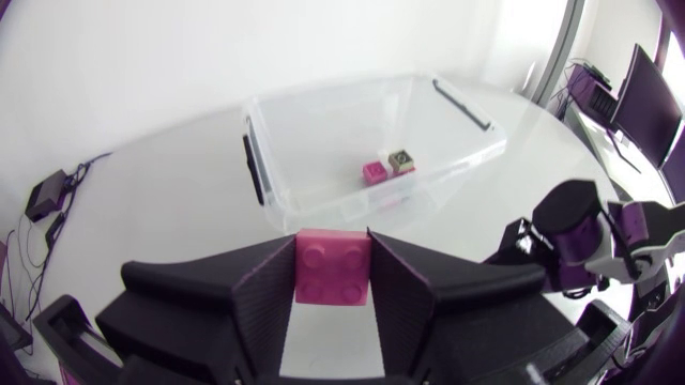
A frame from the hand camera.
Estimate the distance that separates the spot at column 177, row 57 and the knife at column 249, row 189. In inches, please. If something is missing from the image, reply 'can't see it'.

can't see it

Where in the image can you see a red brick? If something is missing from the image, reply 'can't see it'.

column 334, row 267

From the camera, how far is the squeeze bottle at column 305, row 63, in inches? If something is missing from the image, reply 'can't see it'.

can't see it

